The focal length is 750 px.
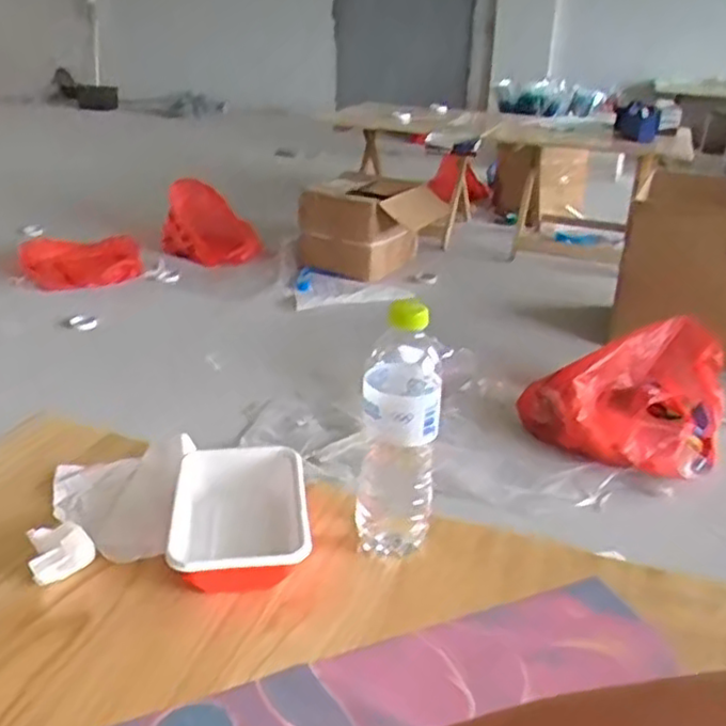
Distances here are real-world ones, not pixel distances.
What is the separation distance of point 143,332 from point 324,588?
84.78 inches

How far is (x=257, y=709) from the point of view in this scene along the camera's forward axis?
1.777 feet

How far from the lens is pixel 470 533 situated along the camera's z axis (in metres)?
0.747

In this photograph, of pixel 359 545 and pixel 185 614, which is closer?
pixel 185 614

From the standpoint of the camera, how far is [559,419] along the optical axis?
189.6cm

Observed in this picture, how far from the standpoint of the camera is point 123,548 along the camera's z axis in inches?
27.17

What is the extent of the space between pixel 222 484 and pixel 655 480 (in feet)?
4.206

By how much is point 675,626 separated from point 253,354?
1700 millimetres

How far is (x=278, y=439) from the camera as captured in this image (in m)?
1.966

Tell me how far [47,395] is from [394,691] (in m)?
2.352

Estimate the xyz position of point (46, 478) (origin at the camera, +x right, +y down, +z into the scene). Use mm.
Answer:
(-330, 121, 782)

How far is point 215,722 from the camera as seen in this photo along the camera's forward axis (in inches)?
20.97

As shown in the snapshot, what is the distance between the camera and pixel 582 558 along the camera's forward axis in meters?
0.738

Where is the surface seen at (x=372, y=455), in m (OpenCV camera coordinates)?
(0.008, 0.086, 0.699)

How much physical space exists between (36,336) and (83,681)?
2.258 meters

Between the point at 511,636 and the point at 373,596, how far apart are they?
0.125m

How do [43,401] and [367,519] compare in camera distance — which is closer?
[367,519]

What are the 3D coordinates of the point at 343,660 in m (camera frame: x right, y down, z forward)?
(-0.016, 0.234, 0.592)

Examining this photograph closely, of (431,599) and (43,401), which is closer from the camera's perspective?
(431,599)

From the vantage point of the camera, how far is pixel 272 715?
538 mm

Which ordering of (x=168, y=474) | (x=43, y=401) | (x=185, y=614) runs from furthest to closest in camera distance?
(x=43, y=401), (x=168, y=474), (x=185, y=614)

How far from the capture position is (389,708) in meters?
0.573

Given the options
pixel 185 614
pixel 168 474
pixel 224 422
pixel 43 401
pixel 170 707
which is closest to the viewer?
pixel 170 707
